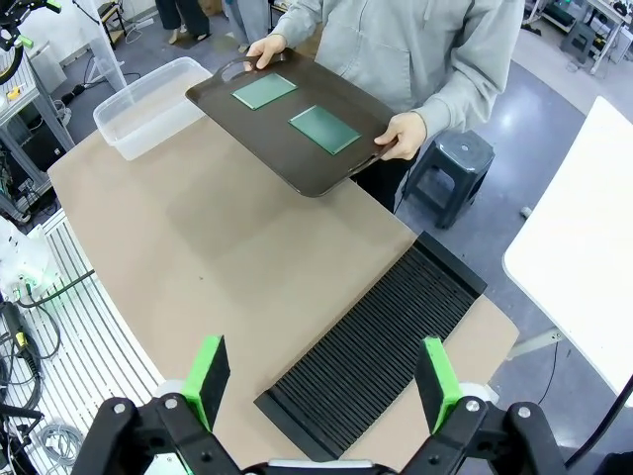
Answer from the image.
Comparing pixel (589, 293) and pixel (446, 178), the smaller distance from the camera belongs to pixel (589, 293).
In the real scene, pixel (589, 293) and pixel (456, 203) are separated by 97.8 cm, point to point.
Pixel (451, 155) has a depth from the camera of 149.8 cm.
